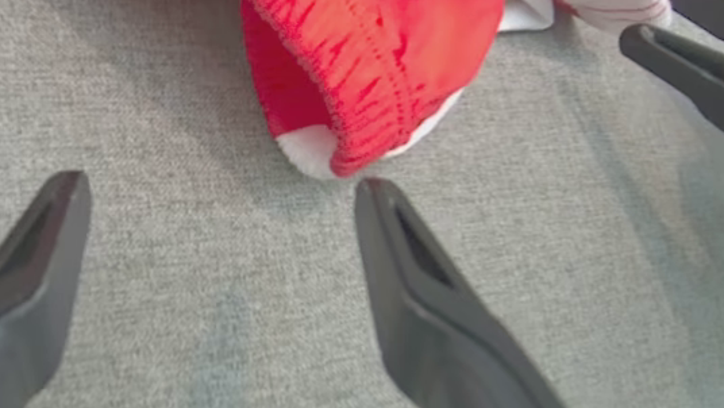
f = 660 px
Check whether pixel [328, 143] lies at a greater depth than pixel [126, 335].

Yes.

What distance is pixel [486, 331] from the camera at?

0.08 m.

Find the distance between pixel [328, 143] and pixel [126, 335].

0.06 m.

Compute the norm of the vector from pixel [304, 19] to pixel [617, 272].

0.14 m.

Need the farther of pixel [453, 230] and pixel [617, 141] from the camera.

Pixel [617, 141].

